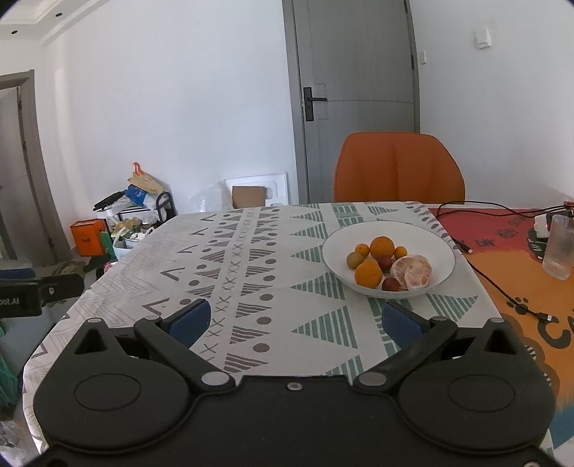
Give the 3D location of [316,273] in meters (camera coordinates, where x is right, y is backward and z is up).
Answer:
(0.034, -0.412, -0.055)

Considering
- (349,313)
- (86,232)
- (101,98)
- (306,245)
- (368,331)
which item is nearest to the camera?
(368,331)

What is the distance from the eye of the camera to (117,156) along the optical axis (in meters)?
1.82

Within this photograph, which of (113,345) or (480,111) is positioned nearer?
(113,345)

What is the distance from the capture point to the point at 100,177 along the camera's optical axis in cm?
190.2

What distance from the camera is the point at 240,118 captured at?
1.69 m

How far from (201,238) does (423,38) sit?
1.77 metres

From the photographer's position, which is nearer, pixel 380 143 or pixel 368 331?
pixel 368 331

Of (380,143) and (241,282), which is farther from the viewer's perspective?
(380,143)

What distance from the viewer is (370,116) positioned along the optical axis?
5.358ft

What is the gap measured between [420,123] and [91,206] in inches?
114.85

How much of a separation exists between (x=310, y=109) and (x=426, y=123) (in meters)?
0.79

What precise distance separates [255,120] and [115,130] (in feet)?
4.01

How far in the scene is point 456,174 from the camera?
2.586ft

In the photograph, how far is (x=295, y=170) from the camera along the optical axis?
1841 millimetres

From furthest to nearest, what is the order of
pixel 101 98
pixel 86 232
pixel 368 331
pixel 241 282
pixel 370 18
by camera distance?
pixel 86 232 → pixel 101 98 → pixel 370 18 → pixel 241 282 → pixel 368 331

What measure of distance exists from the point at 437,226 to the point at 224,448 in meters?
0.55

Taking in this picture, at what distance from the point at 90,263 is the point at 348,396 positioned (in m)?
2.69

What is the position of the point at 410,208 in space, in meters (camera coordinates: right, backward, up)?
(0.282, -0.613, 0.072)

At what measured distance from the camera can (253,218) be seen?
0.64 meters

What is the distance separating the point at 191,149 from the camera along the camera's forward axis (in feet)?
5.89

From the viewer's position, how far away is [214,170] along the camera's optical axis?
1.86 m

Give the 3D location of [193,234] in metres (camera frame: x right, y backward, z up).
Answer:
(-0.233, -0.586, 0.009)
